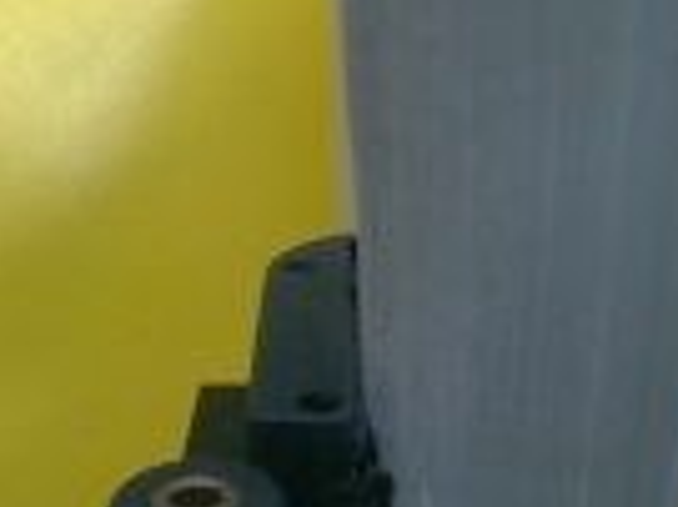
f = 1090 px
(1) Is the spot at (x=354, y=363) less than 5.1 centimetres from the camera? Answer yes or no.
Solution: No.
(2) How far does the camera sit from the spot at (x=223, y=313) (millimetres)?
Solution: Approximately 156 millimetres.
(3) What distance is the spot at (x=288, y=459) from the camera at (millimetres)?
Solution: Approximately 77 millimetres.
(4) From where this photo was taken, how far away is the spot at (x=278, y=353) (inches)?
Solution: Approximately 3.4 inches.
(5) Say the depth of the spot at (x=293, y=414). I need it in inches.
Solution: Approximately 3.0 inches.
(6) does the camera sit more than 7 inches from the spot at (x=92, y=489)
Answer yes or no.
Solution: No.
